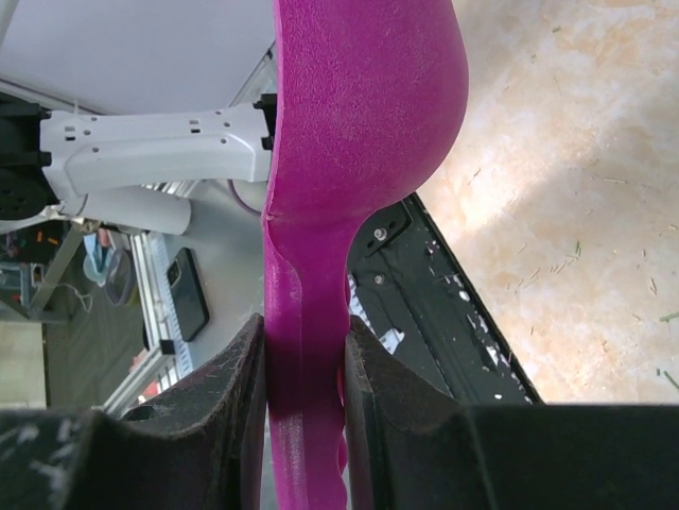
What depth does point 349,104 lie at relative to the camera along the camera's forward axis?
0.307 ft

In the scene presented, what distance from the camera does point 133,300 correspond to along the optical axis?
7.359 ft

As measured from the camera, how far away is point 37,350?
13.590 ft

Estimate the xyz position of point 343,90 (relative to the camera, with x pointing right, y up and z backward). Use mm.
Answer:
(1, 33, -92)

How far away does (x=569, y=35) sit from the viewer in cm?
41.0

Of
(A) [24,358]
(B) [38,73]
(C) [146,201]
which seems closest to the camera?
(B) [38,73]

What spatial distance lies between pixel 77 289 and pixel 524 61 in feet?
12.918

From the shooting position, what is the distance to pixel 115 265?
98.12 inches

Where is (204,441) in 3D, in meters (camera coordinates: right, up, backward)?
(-0.016, -0.022, -0.052)

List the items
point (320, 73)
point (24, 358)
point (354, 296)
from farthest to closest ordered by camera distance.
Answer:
point (24, 358) > point (354, 296) > point (320, 73)

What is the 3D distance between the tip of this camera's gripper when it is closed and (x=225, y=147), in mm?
300

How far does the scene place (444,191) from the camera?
476mm

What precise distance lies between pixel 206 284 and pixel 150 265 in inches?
8.62

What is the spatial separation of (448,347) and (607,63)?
11.06 inches

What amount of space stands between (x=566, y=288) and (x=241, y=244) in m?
0.466

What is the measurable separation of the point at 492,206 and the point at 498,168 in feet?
0.120

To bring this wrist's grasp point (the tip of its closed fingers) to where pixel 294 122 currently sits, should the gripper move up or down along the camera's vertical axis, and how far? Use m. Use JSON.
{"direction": "up", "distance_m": 0.049}

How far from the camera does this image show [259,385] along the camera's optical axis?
0.106 meters

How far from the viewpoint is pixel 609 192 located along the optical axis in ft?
1.221

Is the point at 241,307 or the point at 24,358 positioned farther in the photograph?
the point at 24,358

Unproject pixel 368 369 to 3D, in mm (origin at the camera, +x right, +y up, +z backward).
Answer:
(6, -24, -96)

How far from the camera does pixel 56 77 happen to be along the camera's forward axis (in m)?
0.627

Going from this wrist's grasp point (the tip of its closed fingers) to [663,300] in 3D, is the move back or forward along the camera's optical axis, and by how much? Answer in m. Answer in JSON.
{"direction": "forward", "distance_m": 0.189}

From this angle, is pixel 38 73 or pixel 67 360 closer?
pixel 38 73

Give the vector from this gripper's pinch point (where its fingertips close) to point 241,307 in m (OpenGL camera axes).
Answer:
(-0.137, -0.056, -0.529)

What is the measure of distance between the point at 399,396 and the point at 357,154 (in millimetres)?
50

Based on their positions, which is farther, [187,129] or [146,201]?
[146,201]
